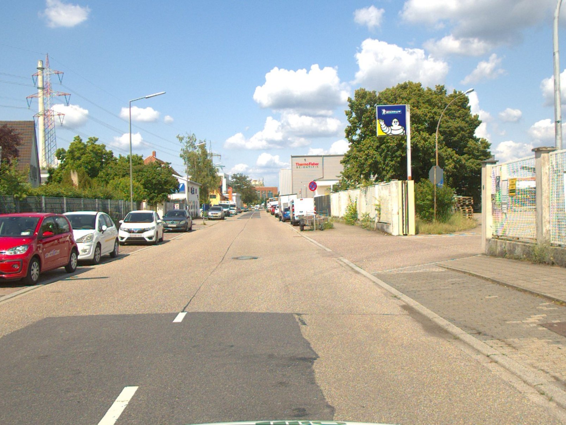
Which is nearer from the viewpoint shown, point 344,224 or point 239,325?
point 239,325

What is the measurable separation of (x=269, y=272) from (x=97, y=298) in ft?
14.7

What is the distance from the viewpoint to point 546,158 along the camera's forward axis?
12.8 metres

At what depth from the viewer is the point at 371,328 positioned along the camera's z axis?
7.34 m

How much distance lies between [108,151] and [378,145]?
26144 mm

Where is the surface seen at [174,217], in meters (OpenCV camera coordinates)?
(-7.09, 0.29, 37.11)

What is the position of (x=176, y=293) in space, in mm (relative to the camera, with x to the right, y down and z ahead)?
(-1944, 1409, 10381)

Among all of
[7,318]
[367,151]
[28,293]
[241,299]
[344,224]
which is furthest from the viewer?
[367,151]

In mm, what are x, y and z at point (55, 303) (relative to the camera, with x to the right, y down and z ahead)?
(-3945, 1499, 9840)

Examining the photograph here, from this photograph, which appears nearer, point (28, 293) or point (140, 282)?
point (28, 293)

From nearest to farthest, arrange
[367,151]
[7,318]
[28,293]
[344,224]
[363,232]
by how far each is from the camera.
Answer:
1. [7,318]
2. [28,293]
3. [363,232]
4. [344,224]
5. [367,151]

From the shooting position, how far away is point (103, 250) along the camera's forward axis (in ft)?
57.2

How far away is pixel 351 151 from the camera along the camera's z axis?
56722 millimetres

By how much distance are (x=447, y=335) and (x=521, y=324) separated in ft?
3.53

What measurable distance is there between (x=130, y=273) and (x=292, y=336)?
8.15 metres

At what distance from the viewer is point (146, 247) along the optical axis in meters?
23.8

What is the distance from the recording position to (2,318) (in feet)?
28.3

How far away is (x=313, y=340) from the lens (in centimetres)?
673

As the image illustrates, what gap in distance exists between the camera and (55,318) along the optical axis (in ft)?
27.5

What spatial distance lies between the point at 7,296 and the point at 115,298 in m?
2.35

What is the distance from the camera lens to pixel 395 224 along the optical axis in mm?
27215

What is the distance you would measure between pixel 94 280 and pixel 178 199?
57577mm

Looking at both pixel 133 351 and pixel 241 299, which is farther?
pixel 241 299
